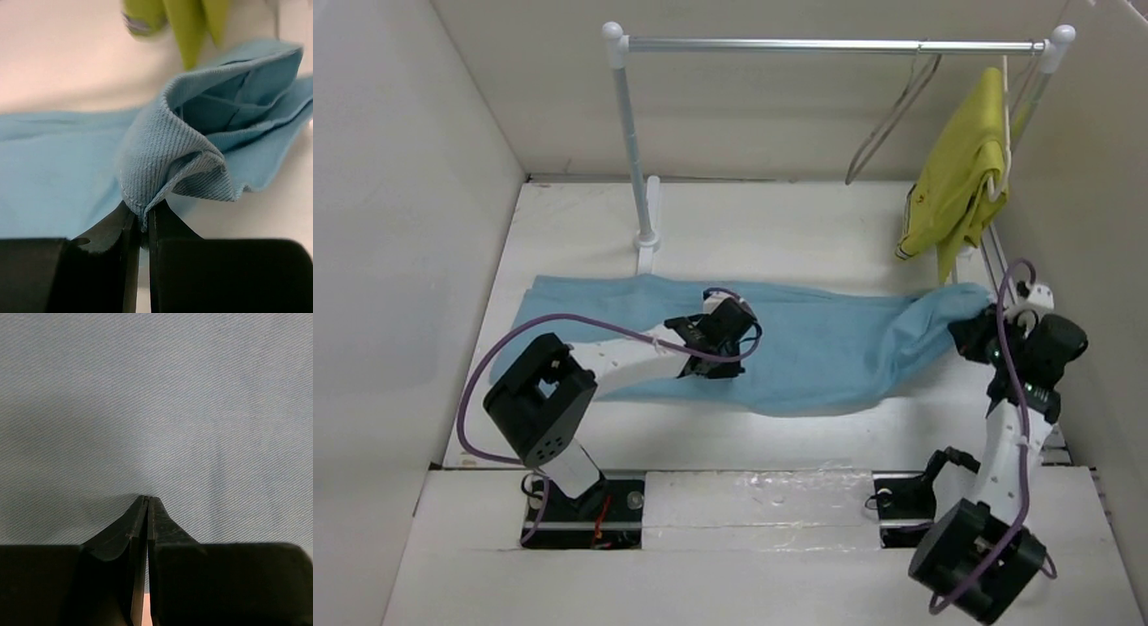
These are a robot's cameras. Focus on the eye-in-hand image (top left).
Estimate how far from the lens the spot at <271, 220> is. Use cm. 25.6
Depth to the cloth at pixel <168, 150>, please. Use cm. 10.4
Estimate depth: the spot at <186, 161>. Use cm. 11.3
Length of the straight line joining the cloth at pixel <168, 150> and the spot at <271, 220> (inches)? 7.8
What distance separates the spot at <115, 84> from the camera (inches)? 14.8
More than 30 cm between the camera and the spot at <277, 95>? nope
